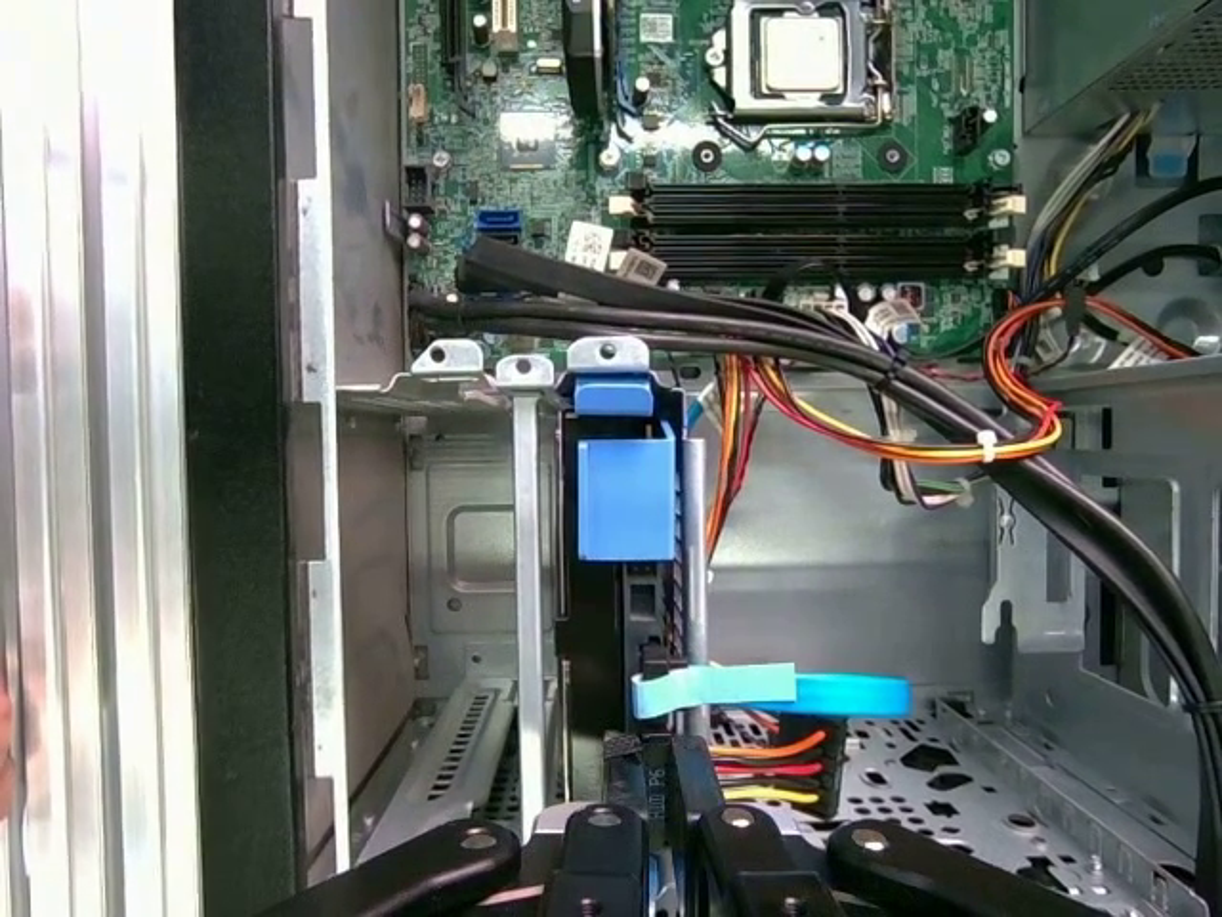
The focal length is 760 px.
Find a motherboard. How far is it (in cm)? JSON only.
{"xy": [711, 144], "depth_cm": 29.8}
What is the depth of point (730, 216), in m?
0.29
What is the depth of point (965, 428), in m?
0.23
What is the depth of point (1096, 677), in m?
0.26
